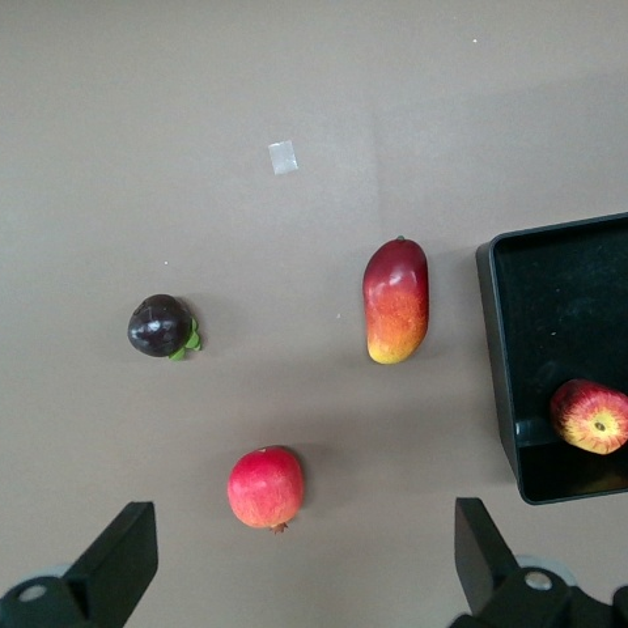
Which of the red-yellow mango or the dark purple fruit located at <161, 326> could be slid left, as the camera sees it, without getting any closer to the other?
The dark purple fruit
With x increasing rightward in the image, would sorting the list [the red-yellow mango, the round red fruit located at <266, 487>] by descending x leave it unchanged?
Yes
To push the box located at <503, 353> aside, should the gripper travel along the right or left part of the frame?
Right
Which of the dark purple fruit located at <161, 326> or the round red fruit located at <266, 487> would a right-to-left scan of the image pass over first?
The round red fruit
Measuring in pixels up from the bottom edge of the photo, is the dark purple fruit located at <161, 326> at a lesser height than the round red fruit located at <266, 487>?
No
